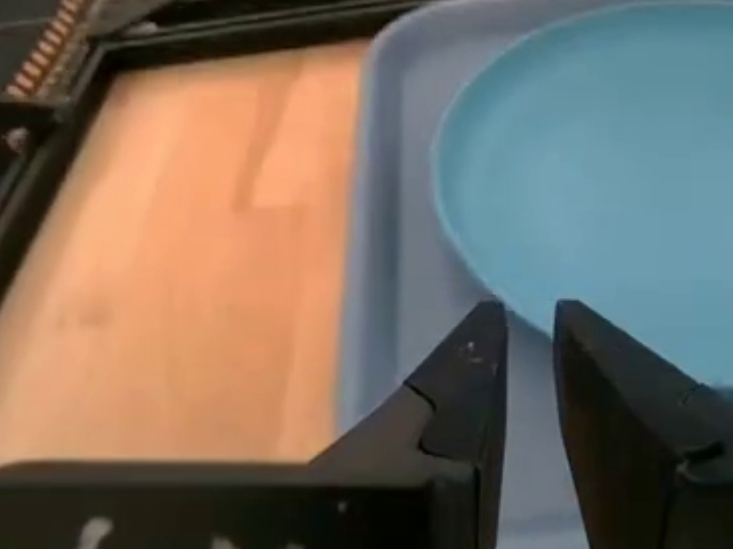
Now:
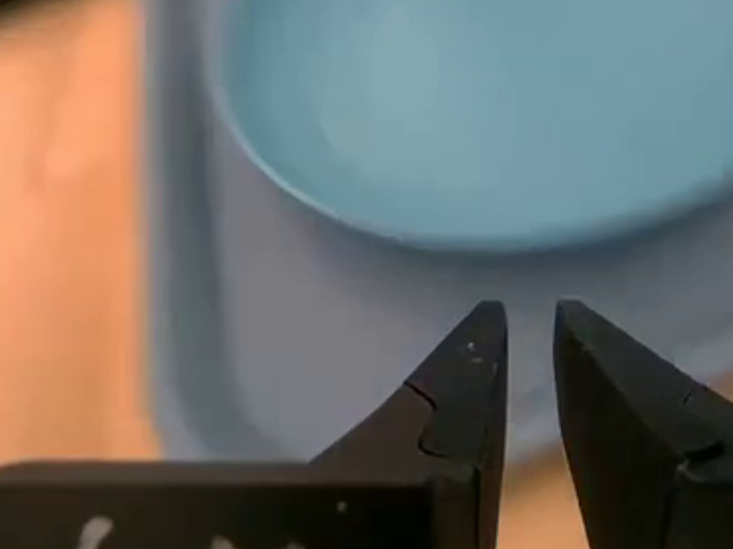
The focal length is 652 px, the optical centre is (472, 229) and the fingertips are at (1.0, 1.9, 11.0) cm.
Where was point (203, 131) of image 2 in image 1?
[397, 204]
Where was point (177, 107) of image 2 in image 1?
[379, 182]
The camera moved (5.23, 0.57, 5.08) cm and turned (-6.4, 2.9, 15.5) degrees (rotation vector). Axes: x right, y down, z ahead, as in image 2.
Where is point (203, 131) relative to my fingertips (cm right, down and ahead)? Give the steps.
Same point in image 1: (397, 204)
Lens distortion: small
With the camera's turn undone = (397, 204) rotated by (6.4, -2.9, -15.5) degrees = (349, 157)
Disparity in x = 349 - 203 = 146 px
Pixels from centre = 349 - 472 = -123 px
Depth = (focal length * move right - pixels from centre * move ahead) / disparity = (652 * 5.23 - (-123) * 5.08) / 146 = (3409.96 - (-624.84)) / 146 = 4034.8 / 146 = 27.6 cm
Right of the camera = (x - centre x) * depth / focal length = (203 - 472) * 27.6 / 652 = -11.4 cm
Down from the camera = (y - centre y) * depth / focal length = (131 - 229) * 27.6 / 652 = -4.1 cm
Offset = (right, down, depth) - fingertips = (-11.4, -4.1, 27.6) - (1.0, 1.9, 11.0) = (-12.4, -6.0, 16.6) cm
Between the fingers? no
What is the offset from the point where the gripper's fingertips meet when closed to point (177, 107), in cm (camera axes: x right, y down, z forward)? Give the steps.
Same point in image 1: (379, 182)
Lens distortion: small
With the camera's turn undone = (379, 182) rotated by (6.4, -2.9, -15.5) degrees = (325, 140)
Disparity in x = 325 - 177 = 148 px
Pixels from centre = 325 - 472 = -147 px
Depth = (focal length * move right - pixels from centre * move ahead) / disparity = (652 * 5.23 - (-147) * 5.08) / 148 = (3409.96 - (-746.76)) / 148 = 4156.72 / 148 = 28.1 cm
Right of the camera = (x - centre x) * depth / focal length = (177 - 472) * 28.1 / 652 = -12.7 cm
Down from the camera = (y - centre y) * depth / focal length = (107 - 229) * 28.1 / 652 = -5.3 cm
Offset = (right, down, depth) - fingertips = (-12.7, -5.3, 28.1) - (1.0, 1.9, 11.0) = (-13.7, -7.2, 17.1) cm
Between the fingers? no
